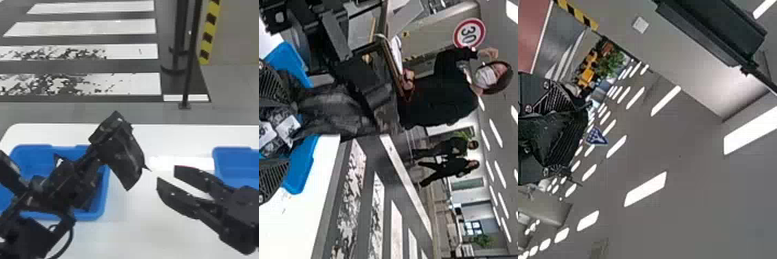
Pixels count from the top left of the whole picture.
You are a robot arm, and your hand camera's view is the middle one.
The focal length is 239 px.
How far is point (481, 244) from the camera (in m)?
9.185
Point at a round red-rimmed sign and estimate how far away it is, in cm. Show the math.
Pixel: (469, 34)
Edges: (455, 30), (484, 34)
Size in the image = sqrt((484 - 455)**2 + (34 - 30)**2) = 29 px
True size ~ 41.6 cm
Depth = focal length * true size / size in the image = 239 * 41.6 / 29 = 342.8 cm
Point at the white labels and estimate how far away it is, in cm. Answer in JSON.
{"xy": [259, 132], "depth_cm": 48.3}
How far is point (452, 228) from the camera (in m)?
8.095
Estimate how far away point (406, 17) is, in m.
1.859
